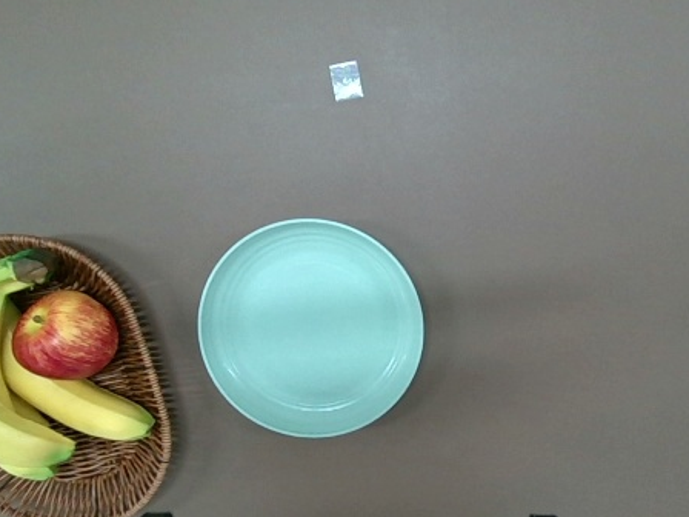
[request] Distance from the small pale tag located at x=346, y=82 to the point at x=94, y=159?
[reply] 230mm.
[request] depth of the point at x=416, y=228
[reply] 528mm.
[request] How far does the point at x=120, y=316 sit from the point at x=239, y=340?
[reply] 103mm.
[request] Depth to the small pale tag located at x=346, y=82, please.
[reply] 516mm.
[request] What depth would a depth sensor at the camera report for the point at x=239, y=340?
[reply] 544mm.
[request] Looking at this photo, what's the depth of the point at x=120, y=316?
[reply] 533mm.
